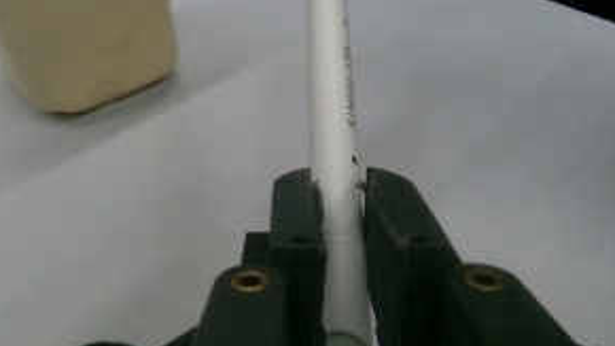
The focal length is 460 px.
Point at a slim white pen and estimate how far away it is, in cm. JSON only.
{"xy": [344, 317], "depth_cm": 8.4}
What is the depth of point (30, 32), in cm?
19.3
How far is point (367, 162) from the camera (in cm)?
22.1
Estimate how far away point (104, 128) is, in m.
0.231
